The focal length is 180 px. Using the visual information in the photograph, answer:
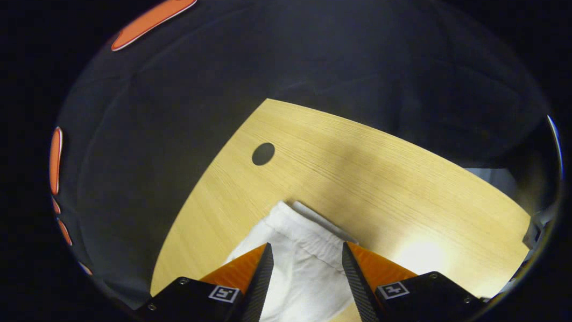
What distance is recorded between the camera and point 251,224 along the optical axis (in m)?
0.26

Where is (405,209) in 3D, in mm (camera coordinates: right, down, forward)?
(152, 69, 173)

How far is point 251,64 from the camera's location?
311mm

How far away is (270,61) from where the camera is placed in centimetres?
33.6

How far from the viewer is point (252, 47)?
0.914 feet

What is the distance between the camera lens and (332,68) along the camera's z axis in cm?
39.4

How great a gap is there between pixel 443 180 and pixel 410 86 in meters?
0.44

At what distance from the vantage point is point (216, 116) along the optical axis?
33.6cm

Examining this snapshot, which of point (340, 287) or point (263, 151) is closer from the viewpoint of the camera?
point (340, 287)

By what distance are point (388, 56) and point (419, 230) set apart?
19.98 inches

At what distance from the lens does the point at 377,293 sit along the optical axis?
5.2 cm

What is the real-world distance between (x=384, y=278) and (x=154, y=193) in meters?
0.42

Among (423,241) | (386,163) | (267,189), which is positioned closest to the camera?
(423,241)

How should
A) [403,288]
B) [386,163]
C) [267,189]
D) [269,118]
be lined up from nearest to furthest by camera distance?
[403,288]
[386,163]
[267,189]
[269,118]

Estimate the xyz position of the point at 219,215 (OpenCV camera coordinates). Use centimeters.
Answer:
(-13.2, 11.7, 30.3)

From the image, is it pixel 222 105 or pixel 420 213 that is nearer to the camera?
pixel 420 213

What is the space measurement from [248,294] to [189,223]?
35.0 centimetres

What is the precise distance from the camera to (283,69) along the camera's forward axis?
37.9 cm

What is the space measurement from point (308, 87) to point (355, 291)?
484 mm

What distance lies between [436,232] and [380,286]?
164 mm

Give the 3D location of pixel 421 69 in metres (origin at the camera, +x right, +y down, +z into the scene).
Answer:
(0.408, -0.343, 0.338)

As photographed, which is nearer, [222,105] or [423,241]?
[423,241]

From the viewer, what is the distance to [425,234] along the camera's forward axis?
0.14m
